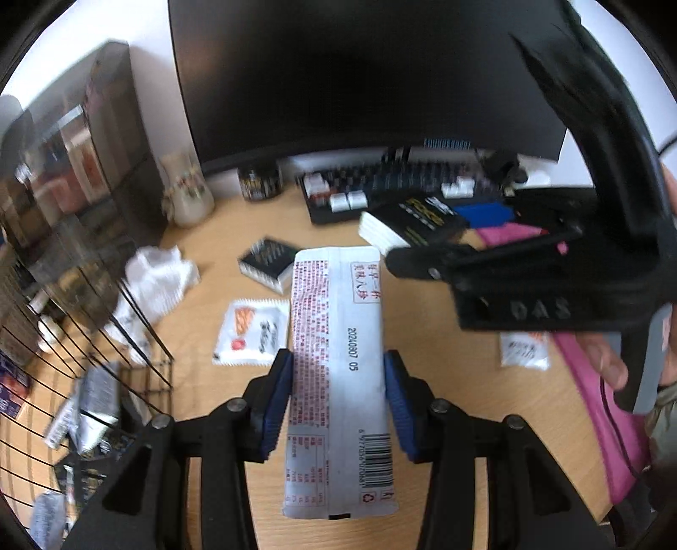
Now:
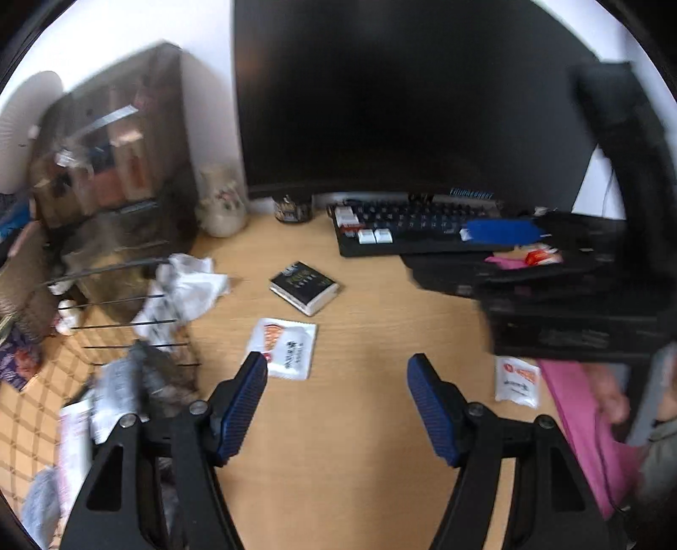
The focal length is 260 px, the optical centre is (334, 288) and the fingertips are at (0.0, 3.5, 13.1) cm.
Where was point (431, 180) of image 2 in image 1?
[406, 133]
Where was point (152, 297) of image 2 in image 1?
[123, 298]
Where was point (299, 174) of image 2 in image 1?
[255, 142]
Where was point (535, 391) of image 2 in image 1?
[544, 352]
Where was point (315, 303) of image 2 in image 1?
[286, 279]
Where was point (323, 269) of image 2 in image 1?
[292, 241]
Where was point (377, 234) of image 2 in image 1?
[350, 198]
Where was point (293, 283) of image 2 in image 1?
[262, 260]
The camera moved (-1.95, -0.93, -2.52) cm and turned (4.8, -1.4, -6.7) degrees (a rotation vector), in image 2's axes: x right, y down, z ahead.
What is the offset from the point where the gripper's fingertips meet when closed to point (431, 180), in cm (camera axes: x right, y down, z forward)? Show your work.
In image 1: (406, 133)
Lens distortion: too large to triangulate
Estimated depth ≈ 27.1 cm
Right of the camera ≈ 11.4 cm
Down from the camera ≈ -12.7 cm
Offset = (right, down, depth) − fingertips = (11.4, -12.7, 27.1) − (0.0, 3.5, 13.1) = (11.4, -16.2, 14.0) cm
Would the fingertips close on that exact spot? no
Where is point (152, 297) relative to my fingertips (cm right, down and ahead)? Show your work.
In image 1: (123, 298)
Lens distortion: too large to triangulate
Estimated depth ≈ 24.2 cm
Right of the camera ≈ -20.6 cm
Down from the camera ≈ 1.1 cm
Offset = (right, down, depth) − fingertips = (-20.6, 1.1, 24.2) − (0.0, 3.5, 13.1) = (-20.6, -2.4, 11.1) cm
Would the fingertips close on that exact spot? no
